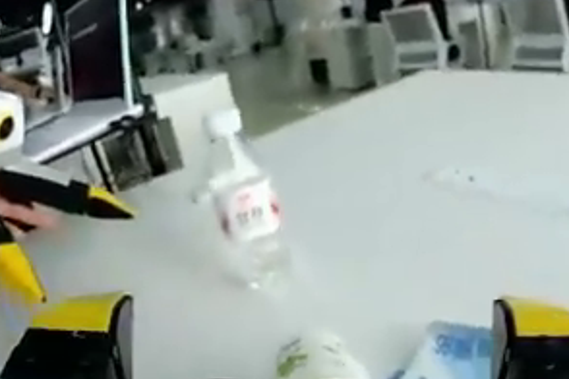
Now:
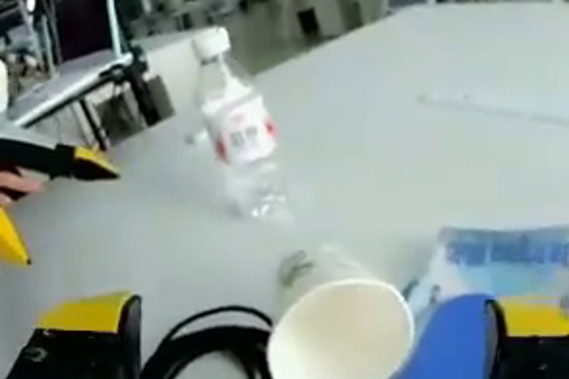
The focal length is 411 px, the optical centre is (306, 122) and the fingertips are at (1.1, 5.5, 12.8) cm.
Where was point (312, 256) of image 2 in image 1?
[308, 347]
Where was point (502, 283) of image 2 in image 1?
[485, 378]
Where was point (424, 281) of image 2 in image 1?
[411, 372]
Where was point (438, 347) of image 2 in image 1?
out of view
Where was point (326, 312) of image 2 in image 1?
out of view
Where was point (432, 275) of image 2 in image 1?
[419, 366]
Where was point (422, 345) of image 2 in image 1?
out of view
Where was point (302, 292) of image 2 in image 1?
out of view
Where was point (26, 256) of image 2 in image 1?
[41, 294]
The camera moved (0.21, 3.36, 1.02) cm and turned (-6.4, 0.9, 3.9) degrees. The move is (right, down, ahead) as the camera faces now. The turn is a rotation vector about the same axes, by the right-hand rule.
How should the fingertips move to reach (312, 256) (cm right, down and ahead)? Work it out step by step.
In image 1: (308, 347)
Lens distortion: too large to triangulate
Estimated depth ≈ 22.2 cm
Right of the camera ≈ 0.4 cm
Down from the camera ≈ 7.5 cm
From the fingertips = (right, down, depth) - fingertips = (0.4, 7.5, 22.2) - (1.1, 5.5, 12.8) = (-0.7, 2.0, 9.4) cm
Would closing now pinch that exact spot? no
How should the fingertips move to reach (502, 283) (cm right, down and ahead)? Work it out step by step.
In image 1: (485, 378)
Lens distortion: too large to triangulate
Estimated depth ≈ 21.9 cm
Right of the camera ≈ 12.1 cm
Down from the camera ≈ 10.0 cm
From the fingertips = (right, down, depth) - fingertips = (12.1, 10.0, 21.9) - (1.1, 5.5, 12.8) = (11.0, 4.5, 9.1) cm
Would closing now pinch that exact spot? no
